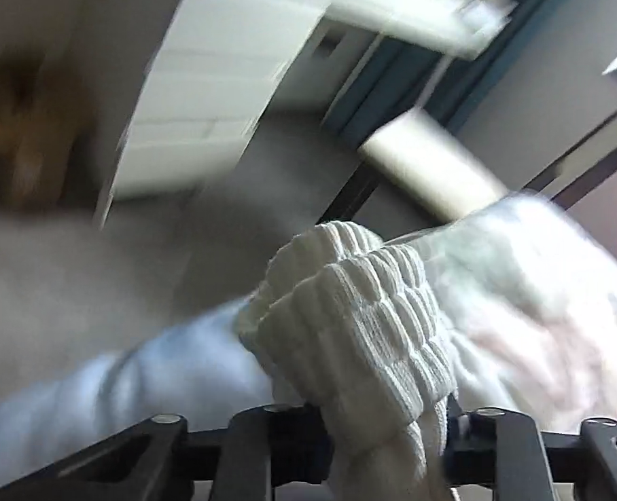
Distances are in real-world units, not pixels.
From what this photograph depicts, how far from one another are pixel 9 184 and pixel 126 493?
1131 millimetres

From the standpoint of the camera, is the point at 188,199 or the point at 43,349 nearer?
the point at 43,349

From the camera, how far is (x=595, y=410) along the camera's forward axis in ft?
1.384

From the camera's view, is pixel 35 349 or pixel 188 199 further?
pixel 188 199

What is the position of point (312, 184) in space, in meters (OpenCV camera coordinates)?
(0.010, -0.216, 1.669)

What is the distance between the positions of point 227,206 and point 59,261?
0.521 meters

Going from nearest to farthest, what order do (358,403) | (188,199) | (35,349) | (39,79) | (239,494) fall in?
(239,494), (358,403), (35,349), (39,79), (188,199)

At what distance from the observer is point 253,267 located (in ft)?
4.251

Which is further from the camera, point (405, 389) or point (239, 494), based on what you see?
point (405, 389)

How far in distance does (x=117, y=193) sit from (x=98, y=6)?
16.97 inches

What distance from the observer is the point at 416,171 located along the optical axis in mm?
1130

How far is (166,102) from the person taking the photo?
3.155 ft

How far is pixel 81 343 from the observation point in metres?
0.922

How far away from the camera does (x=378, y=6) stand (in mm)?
1098

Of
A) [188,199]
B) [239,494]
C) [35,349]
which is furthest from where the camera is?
[188,199]

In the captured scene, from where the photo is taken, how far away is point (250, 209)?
1.441 metres

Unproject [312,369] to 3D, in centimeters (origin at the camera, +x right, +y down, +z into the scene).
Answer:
(0.1, 2.7, 11.2)

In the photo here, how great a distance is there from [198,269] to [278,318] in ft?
3.663

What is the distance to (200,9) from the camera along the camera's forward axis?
32.42 inches

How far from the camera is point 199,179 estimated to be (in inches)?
48.44

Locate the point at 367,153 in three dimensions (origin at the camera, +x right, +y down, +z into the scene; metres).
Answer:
(0.129, -0.220, 1.124)

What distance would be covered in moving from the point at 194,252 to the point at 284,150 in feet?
2.081

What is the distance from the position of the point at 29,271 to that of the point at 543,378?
980mm
